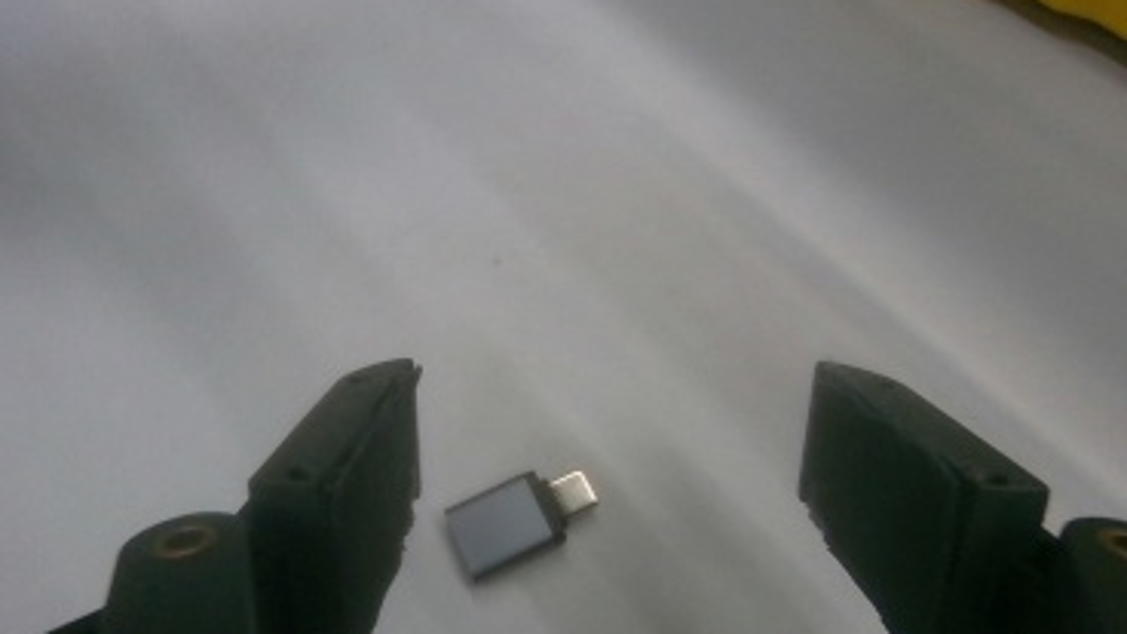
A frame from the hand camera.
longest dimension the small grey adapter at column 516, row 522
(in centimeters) around 3 cm
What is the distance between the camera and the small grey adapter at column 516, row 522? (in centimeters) I'd say 12 cm.
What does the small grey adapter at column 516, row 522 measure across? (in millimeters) Probably around 13 mm.
